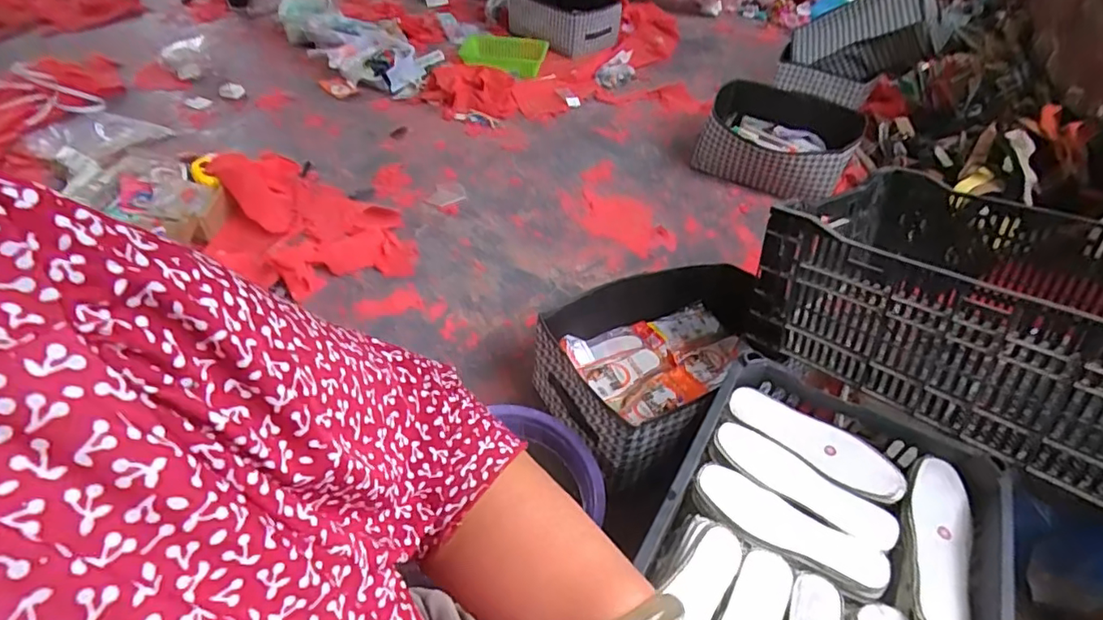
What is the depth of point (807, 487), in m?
0.698
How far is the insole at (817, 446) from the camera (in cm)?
74.7
